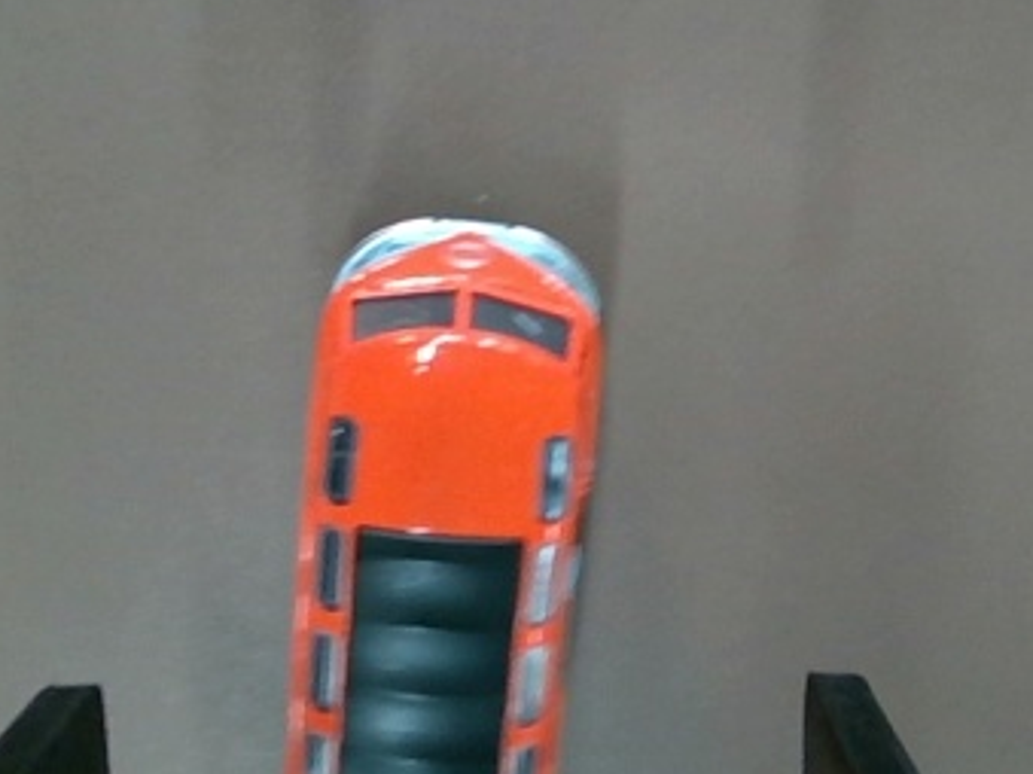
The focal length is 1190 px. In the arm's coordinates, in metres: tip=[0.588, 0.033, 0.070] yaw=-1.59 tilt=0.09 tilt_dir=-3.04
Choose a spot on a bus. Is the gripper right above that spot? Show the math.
Bus: at (440, 580)
Spot straight below the gripper: (470, 613)
Offset right in the picture ≈ -0.005 m
Offset up in the picture ≈ 0.006 m
Picture right, in the arm's axes = (cos(yaw), sin(yaw)) = (cos(-1.59), sin(-1.59)) = (-0.019, -1.000)
Picture up, in the arm's axes = (-sin(yaw), cos(yaw)) = (1.000, -0.019)
Move = offset right × picture right + offset up × picture up = -0.005 × (-0.019, -1.000) + 0.006 × (1.000, -0.019) = (0.006, 0.005) m
New position = tip + move = (0.588, 0.033) + (0.006, 0.005) = (0.594, 0.038) m
Distance to move = √(0.006² + 0.005²) = 0.008 m
Lined up (within 0.02 m)? 0.008 < 0.02, so yes
